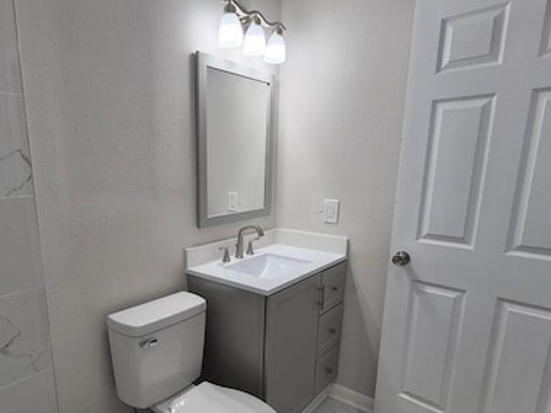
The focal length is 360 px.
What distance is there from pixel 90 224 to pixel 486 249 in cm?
150

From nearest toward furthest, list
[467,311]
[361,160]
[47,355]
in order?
[47,355] < [467,311] < [361,160]

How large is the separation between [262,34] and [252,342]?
1.42 metres

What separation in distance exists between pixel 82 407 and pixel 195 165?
108cm

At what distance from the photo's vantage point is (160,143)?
1447 millimetres

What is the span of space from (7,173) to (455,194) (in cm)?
161

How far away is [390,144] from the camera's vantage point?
1845 millimetres

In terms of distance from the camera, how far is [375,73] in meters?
1.85

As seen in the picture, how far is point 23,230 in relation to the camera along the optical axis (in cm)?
100

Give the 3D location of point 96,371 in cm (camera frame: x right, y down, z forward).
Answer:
(-69, 63, 124)

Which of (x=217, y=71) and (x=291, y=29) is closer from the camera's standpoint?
(x=217, y=71)

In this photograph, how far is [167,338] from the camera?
1.30 m

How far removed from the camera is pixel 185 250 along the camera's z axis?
5.25 ft

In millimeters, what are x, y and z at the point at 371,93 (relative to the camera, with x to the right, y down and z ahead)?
(429, -527, 1870)

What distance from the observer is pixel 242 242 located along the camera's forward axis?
1.87 m

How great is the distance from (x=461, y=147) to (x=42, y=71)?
1527mm

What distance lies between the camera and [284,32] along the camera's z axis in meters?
2.06

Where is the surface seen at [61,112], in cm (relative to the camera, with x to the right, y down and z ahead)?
(-70, -30, 110)

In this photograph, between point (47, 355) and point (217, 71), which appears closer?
point (47, 355)

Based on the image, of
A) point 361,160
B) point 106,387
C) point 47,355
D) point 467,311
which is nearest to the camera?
point 47,355

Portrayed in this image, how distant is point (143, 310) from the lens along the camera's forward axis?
132 centimetres

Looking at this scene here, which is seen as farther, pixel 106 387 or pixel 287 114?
pixel 287 114

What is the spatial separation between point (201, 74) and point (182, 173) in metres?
0.43
